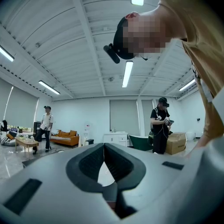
1. How much further from the camera does pixel (94,97) appear to be than the orange sofa located at (65,138)? No need to be exact. Write numbers in words.
Three feet
2. How much further from the camera does pixel (70,121) appear to be than pixel (159,103)? No need to be exact. Write numbers in words.
Six feet
3. How much further from the camera does pixel (58,145) appear to be than pixel (153,61)? No need to be exact. Write numbers in words.
Two feet
4. How much distance separates the camera from pixel (61,144)? No need to be exact. Write numbers in words.
Eight feet
5. From this vantage point, how far off is pixel (112,91)? No need to be exact. Write numbers in words.
Eleven feet
